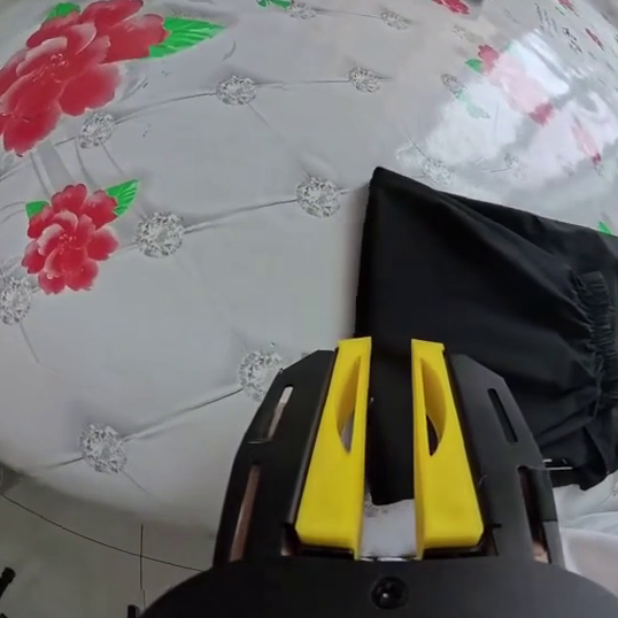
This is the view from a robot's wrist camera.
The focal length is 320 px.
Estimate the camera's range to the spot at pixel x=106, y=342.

0.183m

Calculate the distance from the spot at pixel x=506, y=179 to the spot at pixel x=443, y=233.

0.112m

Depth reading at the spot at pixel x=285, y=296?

0.212m

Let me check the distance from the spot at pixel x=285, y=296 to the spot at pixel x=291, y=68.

0.185m

